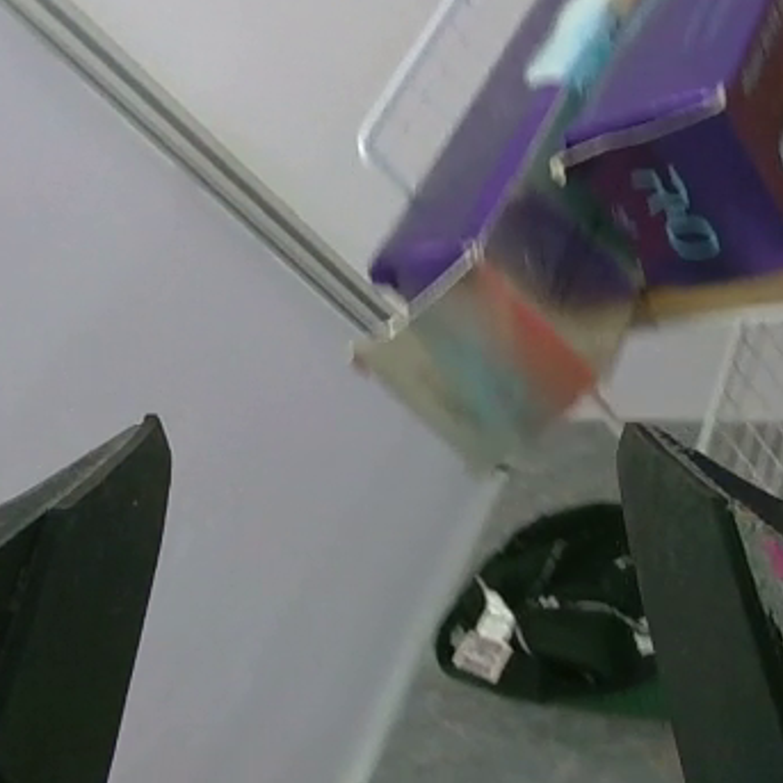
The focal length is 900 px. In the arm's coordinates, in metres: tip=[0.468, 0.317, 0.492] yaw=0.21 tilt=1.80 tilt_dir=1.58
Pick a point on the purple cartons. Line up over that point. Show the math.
Purple cartons: pixel (683, 26)
Going straight down, the gripper lands at: (573, 613)
Gap right in the picture: about 0.079 m
Gap up in the picture: about 0.079 m
Picture right, in the arm's axes = (cos(yaw), sin(yaw)) = (cos(0.21), sin(0.21)) = (0.978, 0.208)
Picture up, in the arm's axes = (-sin(yaw), cos(yaw)) = (-0.208, 0.978)
Move = gap right * picture right + gap up * picture up = 0.079 * (0.978, 0.208) + 0.079 * (-0.208, 0.978) = (0.061, 0.094) m
New position = tip + move = (0.468, 0.317) + (0.061, 0.094) = (0.529, 0.411) m
Distance to move = sqrt(0.061^2 + 0.094^2) = 0.112 m
Lined up to begin with (within 0.02 m)? 0.112 >= 0.02, so no
